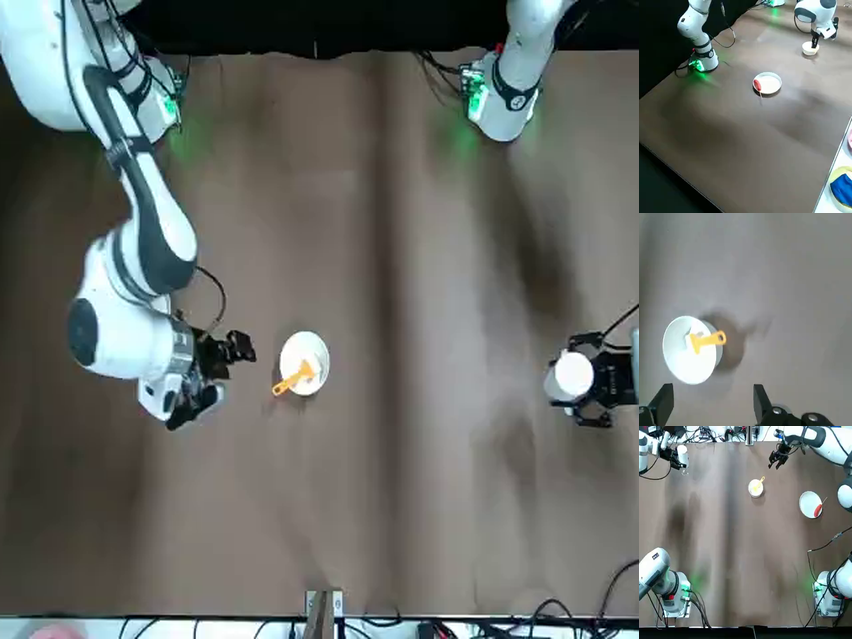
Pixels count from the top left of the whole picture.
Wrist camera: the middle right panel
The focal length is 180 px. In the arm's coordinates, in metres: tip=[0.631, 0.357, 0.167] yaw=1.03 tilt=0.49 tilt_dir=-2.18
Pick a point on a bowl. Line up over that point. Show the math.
Bowl: at (690, 350)
Going straight down, the gripper lands at: (765, 351)
Error right in the picture ≈ -0.144 m
Error up in the picture ≈ -0.012 m
Picture right, in the arm's axes = (cos(yaw), sin(yaw)) = (cos(1.03), sin(1.03)) = (0.515, 0.857)
Picture up, in the arm's axes = (-sin(yaw), cos(yaw)) = (-0.857, 0.515)
Move = error right × picture right + error up × picture up = -0.144 × (0.515, 0.857) + (-0.012) × (-0.857, 0.515) = (-0.064, -0.130) m
Target = tip + move = (0.631, 0.357) + (-0.064, -0.130) = (0.567, 0.227) m
Distance to move = √((-0.064)² + (-0.130)²) = 0.145 m
Lined up already (within 0.02 m)? 0.145 ≥ 0.02, so no
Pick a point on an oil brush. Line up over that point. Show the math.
Oil brush: at (707, 339)
Going straight down, the gripper lands at: (765, 351)
Error right in the picture ≈ -0.081 m
Error up in the picture ≈ 0.021 m
Picture right, in the arm's axes = (cos(yaw), sin(yaw)) = (cos(1.03), sin(1.03)) = (0.515, 0.857)
Picture up, in the arm's axes = (-sin(yaw), cos(yaw)) = (-0.857, 0.515)
Move = error right × picture right + error up × picture up = -0.081 × (0.515, 0.857) + 0.021 × (-0.857, 0.515) = (-0.060, -0.059) m
Target = tip + move = (0.631, 0.357) + (-0.060, -0.059) = (0.571, 0.298) m
Distance to move = √((-0.060)² + (-0.059)²) = 0.084 m
Lined up already (within 0.02 m)? 0.084 ≥ 0.02, so no
